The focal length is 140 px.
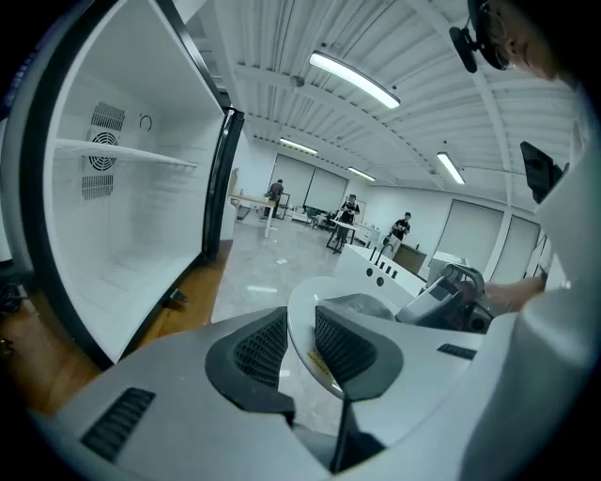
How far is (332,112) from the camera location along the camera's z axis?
107.29 inches

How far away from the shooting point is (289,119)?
12.028 feet

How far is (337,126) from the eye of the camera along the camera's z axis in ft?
10.925

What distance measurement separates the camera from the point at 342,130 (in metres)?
3.426

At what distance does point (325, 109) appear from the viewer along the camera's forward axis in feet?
8.867

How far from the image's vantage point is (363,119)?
8.014ft

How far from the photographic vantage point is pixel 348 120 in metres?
2.864
